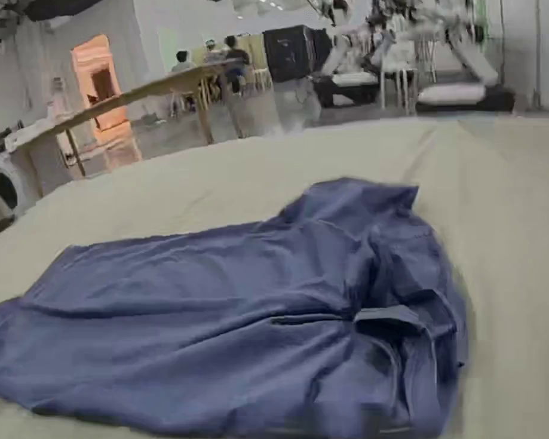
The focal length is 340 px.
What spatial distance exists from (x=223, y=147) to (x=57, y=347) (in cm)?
79.2

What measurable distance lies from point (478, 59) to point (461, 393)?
247.4 cm

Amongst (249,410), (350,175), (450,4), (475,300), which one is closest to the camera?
(249,410)

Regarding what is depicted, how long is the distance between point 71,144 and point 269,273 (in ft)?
10.235

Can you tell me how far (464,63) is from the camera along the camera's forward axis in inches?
78.89

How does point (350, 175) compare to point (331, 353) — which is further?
point (350, 175)

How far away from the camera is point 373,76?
3.409 meters

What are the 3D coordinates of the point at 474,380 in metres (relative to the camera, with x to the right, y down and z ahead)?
(0.141, 0.114, 0.193)

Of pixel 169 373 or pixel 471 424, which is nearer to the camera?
pixel 471 424

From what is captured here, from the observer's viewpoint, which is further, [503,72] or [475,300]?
[503,72]

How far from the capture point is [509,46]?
2700mm

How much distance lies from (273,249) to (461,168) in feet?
1.188

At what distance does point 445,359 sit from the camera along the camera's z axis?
208 mm

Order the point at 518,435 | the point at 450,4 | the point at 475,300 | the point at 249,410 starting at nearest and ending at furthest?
the point at 518,435 < the point at 249,410 < the point at 475,300 < the point at 450,4

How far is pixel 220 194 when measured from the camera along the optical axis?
0.649 meters

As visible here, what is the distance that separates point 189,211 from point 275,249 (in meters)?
0.276

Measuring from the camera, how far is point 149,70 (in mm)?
6427

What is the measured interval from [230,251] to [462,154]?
469mm

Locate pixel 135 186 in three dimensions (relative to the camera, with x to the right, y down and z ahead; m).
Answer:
(-0.392, -0.100, 0.915)

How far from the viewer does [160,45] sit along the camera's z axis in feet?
21.937

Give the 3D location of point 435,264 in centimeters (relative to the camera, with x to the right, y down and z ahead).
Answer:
(15.4, 4.1, 29.7)

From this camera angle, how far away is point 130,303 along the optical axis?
37.4cm

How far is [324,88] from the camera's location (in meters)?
3.512
